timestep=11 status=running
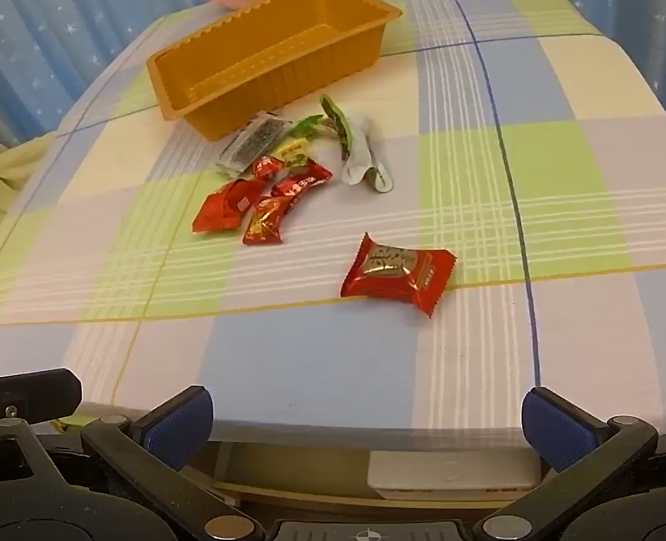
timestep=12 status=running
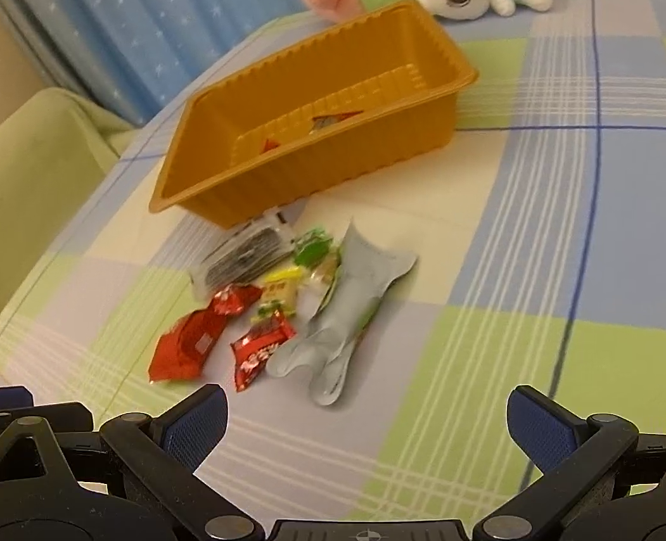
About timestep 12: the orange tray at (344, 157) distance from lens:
35.5 cm.
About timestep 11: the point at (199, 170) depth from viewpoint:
47.2 cm.
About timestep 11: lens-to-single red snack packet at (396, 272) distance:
29.0 cm.
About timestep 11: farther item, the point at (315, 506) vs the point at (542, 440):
The point at (315, 506).
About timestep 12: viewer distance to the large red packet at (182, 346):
30.4 cm.
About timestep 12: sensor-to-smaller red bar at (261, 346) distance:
28.6 cm.
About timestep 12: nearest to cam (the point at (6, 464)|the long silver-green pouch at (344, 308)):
The point at (6, 464).
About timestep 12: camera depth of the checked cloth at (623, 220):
25.0 cm.
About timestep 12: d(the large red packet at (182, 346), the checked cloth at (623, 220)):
29.4 cm.
